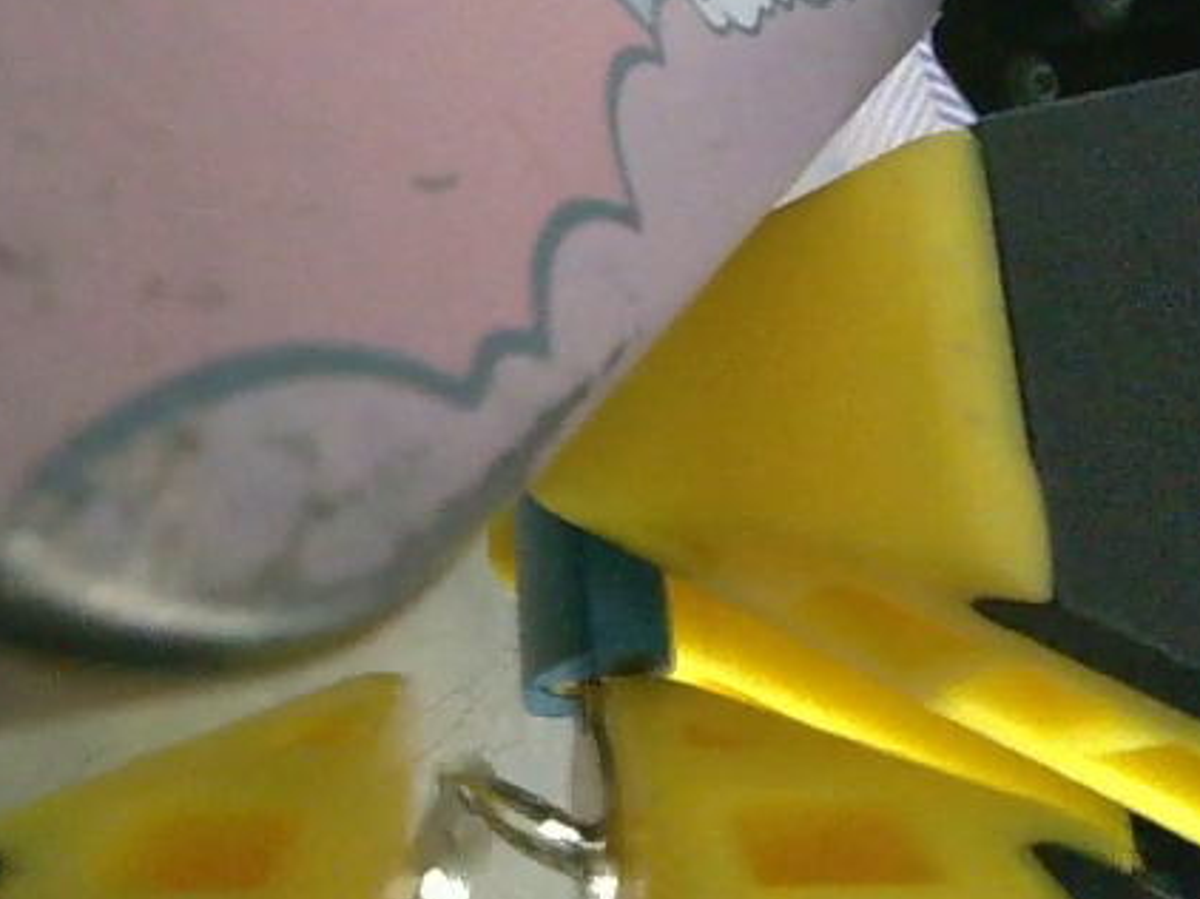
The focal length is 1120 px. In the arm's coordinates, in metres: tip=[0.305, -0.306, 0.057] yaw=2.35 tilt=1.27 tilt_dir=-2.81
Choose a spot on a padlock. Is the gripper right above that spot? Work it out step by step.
Padlock: at (587, 610)
Going straight down, the gripper lands at: (508, 733)
Gap right in the picture ≈ -0.004 m
Gap up in the picture ≈ 0.008 m
Picture right, in the arm's axes = (cos(yaw), sin(yaw)) = (cos(2.35), sin(2.35)) = (-0.703, 0.711)
Picture up, in the arm's axes = (-sin(yaw), cos(yaw)) = (-0.711, -0.703)
Move = gap right × picture right + gap up × picture up = -0.004 × (-0.703, 0.711) + 0.008 × (-0.711, -0.703) = (-0.003, -0.008) m
New position = tip + move = (0.305, -0.306) + (-0.003, -0.008) = (0.302, -0.314) m
Distance to move = √((-0.003)² + (-0.008)²) = 0.009 m
Lined up (within 0.02 m)? 0.009 < 0.02, so yes
